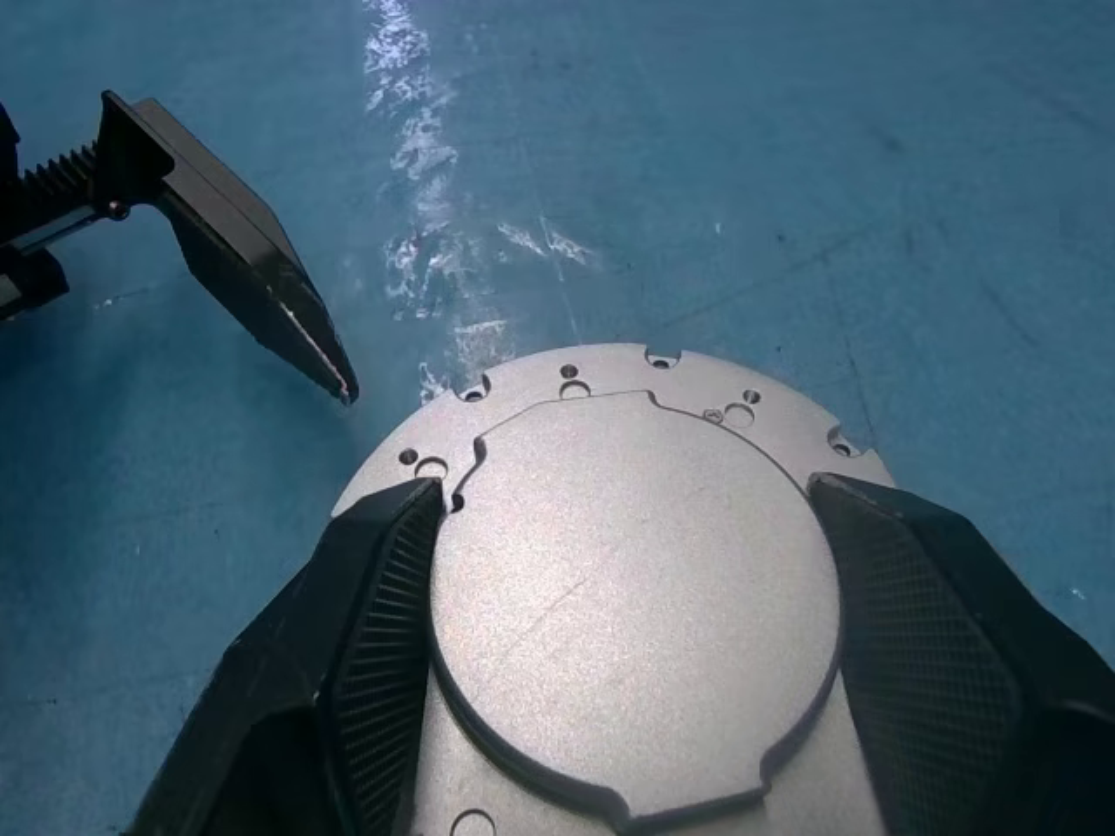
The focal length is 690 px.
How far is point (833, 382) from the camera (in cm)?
16.3
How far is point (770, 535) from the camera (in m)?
0.096
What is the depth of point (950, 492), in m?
0.147
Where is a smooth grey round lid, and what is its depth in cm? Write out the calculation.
Location: (636, 600)
Edge pixels: (445, 525), (824, 693)
Span in the image = √((824 − 445)² + (693 − 525)²) = 415 px
Physical span ≈ 5.4 cm
Depth = focal length × physical span ÷ span in the image = 690 × 5.4 ÷ 415 = 9.0 cm
